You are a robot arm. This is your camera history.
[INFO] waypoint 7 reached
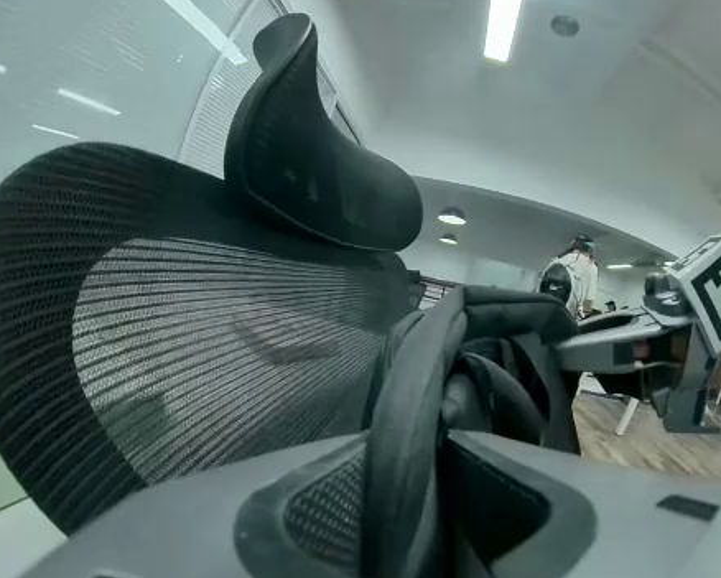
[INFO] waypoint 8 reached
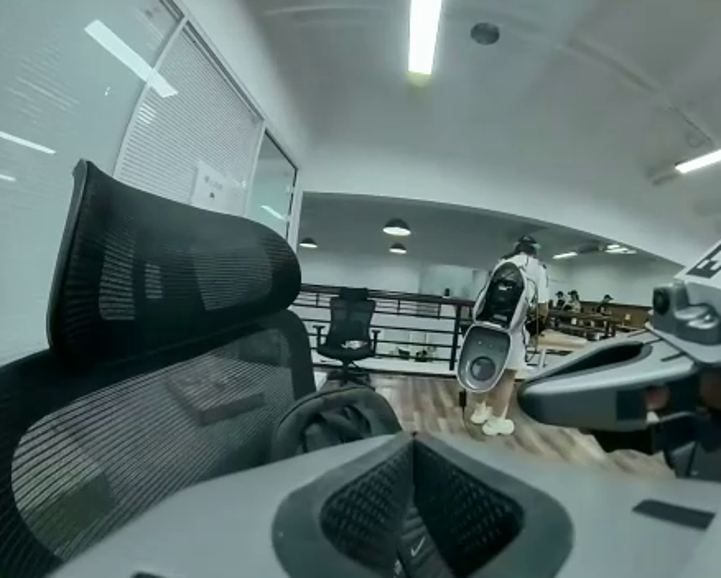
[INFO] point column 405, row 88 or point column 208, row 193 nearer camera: point column 208, row 193
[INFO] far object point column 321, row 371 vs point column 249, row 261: point column 321, row 371
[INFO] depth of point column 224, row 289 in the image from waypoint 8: 0.32 meters
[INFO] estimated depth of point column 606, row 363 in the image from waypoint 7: 0.15 meters
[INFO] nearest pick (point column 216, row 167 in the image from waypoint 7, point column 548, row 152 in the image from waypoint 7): point column 216, row 167 in the image from waypoint 7
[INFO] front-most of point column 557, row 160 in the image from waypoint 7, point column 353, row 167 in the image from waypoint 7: point column 353, row 167 in the image from waypoint 7
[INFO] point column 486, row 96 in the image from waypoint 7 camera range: 2.36 meters
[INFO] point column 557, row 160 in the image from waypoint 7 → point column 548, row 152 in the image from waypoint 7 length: 0.14 meters
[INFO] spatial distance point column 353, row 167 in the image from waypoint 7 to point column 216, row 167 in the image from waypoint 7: 1.22 meters
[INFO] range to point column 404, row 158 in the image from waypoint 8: 2.81 meters
